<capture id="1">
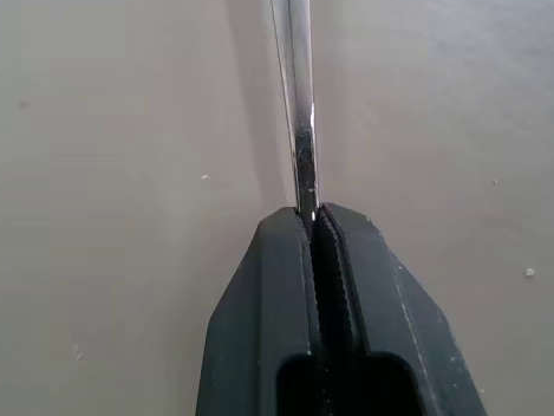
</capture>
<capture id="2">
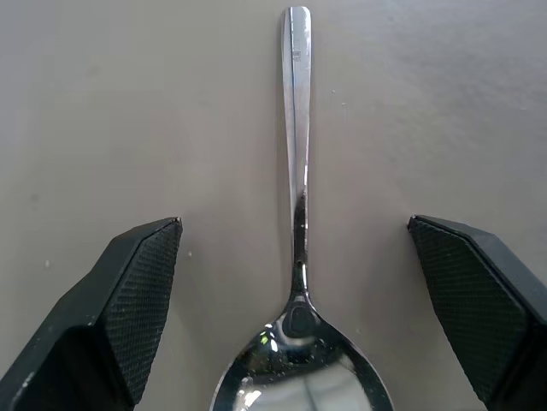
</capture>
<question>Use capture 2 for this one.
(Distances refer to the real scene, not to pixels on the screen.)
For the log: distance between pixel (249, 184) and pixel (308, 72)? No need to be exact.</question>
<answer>4 cm</answer>
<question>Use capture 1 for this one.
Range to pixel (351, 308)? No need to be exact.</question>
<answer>7 cm</answer>
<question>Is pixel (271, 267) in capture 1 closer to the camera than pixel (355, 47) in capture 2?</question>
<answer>yes</answer>
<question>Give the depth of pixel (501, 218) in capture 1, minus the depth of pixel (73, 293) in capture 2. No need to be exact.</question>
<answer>5 cm</answer>
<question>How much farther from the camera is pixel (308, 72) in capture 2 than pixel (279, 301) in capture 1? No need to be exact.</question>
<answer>5 cm</answer>
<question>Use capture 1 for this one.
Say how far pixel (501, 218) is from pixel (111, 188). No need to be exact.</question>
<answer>9 cm</answer>
